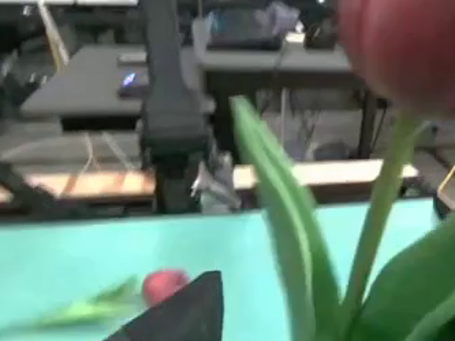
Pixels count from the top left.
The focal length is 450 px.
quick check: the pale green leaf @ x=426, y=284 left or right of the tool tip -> right
